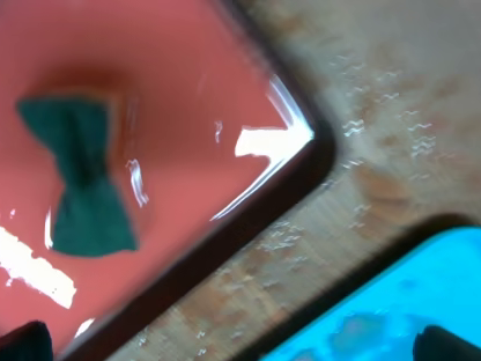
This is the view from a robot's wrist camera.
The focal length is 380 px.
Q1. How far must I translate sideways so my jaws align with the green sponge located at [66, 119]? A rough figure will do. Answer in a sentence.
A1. With respect to the gripper tips, the lateral displacement of the green sponge located at [66, 119] is 8 centimeters to the left.

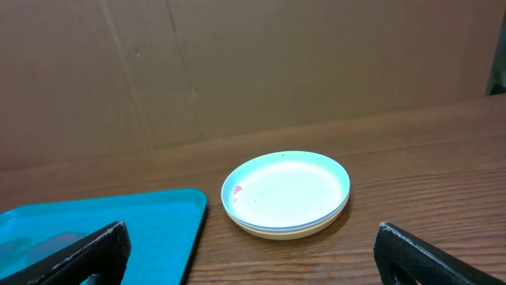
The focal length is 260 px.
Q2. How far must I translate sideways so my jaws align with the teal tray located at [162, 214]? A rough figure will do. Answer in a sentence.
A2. With respect to the gripper tips, the lateral displacement of the teal tray located at [162, 214] is 14 centimeters to the left.

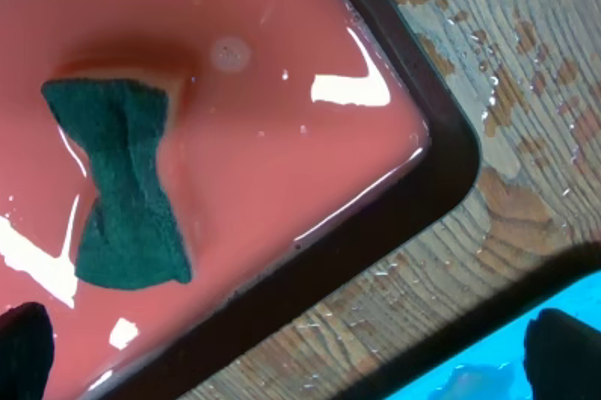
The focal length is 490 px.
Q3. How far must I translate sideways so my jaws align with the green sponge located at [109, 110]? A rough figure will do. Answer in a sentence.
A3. With respect to the gripper tips, the lateral displacement of the green sponge located at [109, 110] is 7 centimeters to the left.

